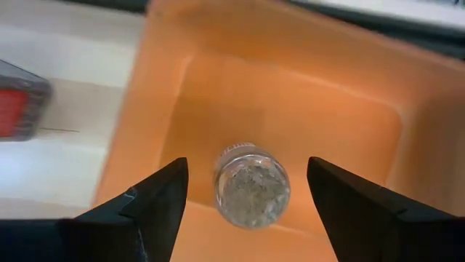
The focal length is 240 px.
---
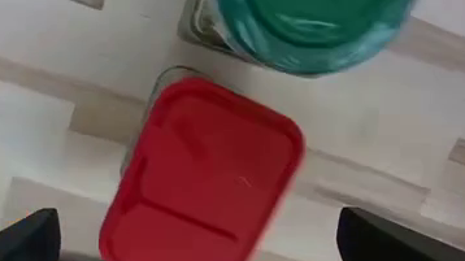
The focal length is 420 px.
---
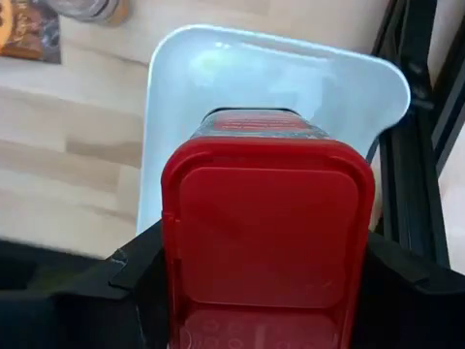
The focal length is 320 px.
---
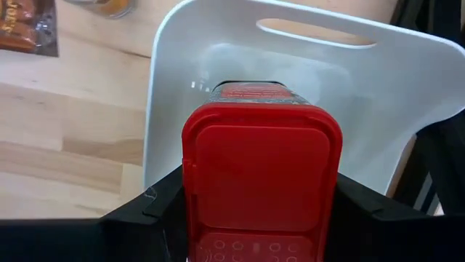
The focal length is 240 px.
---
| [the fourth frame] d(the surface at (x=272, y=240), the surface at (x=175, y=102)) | 12 centimetres. |
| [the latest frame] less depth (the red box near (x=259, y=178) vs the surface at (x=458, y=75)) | The red box near (x=259, y=178). |
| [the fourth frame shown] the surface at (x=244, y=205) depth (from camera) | 7 centimetres. |
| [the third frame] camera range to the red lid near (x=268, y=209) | 7 centimetres. |
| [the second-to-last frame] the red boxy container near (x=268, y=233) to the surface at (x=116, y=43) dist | 22 centimetres. |
